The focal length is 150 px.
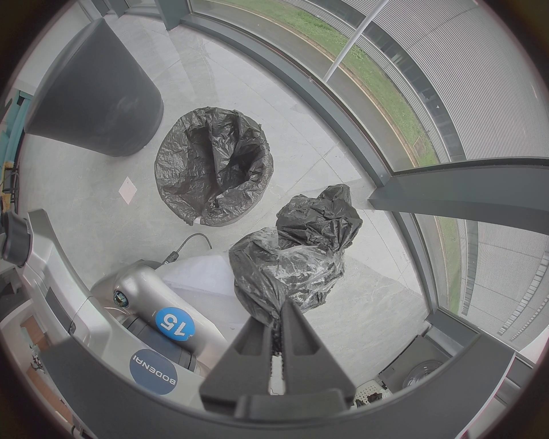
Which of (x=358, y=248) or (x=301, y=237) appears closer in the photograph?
(x=301, y=237)

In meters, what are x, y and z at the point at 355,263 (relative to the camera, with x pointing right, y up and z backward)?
(0.361, -0.192, -0.594)

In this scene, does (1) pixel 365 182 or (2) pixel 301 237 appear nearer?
(2) pixel 301 237

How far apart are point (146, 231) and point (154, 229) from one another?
3.8cm

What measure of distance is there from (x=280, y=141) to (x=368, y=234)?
54.0cm

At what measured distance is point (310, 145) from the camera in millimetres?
513

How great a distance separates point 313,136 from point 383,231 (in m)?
0.53

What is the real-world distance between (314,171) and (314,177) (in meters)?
0.02

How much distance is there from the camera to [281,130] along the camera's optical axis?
49.0 cm

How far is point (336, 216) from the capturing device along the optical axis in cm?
9.9

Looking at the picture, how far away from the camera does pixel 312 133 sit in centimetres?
50.8

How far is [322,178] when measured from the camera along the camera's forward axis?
535mm

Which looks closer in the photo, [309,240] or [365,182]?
[309,240]

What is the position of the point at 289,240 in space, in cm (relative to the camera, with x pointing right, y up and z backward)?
(1.0, -1.3, -9.5)

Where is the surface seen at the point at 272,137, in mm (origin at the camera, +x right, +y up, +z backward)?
(-4, 294, -489)

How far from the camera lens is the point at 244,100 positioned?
45.4cm

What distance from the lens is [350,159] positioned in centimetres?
54.2

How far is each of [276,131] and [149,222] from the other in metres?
0.57

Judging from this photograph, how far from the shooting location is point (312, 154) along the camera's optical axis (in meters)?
0.52

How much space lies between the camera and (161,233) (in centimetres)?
45.6

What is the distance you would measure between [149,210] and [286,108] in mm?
635
